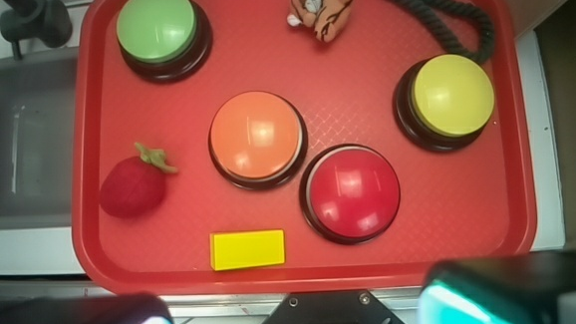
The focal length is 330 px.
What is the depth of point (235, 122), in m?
0.263
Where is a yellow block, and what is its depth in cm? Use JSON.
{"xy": [247, 249], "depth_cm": 27.6}
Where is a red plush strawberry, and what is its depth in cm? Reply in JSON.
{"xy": [133, 186], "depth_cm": 26.0}
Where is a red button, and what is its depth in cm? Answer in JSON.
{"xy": [351, 190], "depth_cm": 26.9}
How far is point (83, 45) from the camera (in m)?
0.286
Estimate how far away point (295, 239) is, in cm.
29.1
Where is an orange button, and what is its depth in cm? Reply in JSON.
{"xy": [257, 136], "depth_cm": 26.1}
